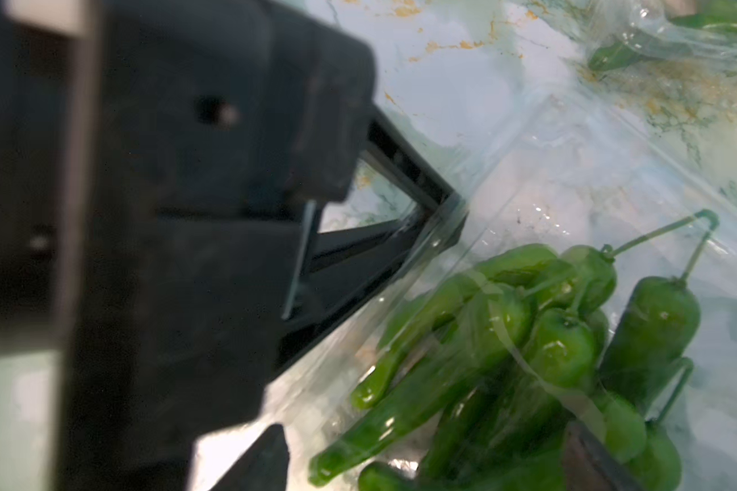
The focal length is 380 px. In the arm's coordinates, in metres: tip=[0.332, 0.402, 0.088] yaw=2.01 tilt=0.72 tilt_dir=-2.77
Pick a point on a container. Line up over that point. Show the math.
Container: at (733, 336)
Going straight down, the gripper lands at: (408, 411)
Error right in the picture ~ 0.153 m
Error up in the picture ~ 0.025 m
Picture right, in the arm's axes = (cos(yaw), sin(yaw)) = (cos(2.01), sin(2.01)) = (-0.425, 0.905)
Picture up, in the arm's axes = (-sin(yaw), cos(yaw)) = (-0.905, -0.425)
Move = error right * picture right + error up * picture up = 0.153 * (-0.425, 0.905) + 0.025 * (-0.905, -0.425) = (-0.088, 0.128) m
New position = tip + move = (0.332, 0.402) + (-0.088, 0.128) = (0.244, 0.530) m
Distance to move = sqrt((-0.088)**2 + 0.128**2) = 0.155 m
Lined up to begin with (within 0.02 m)? 0.155 >= 0.02, so no
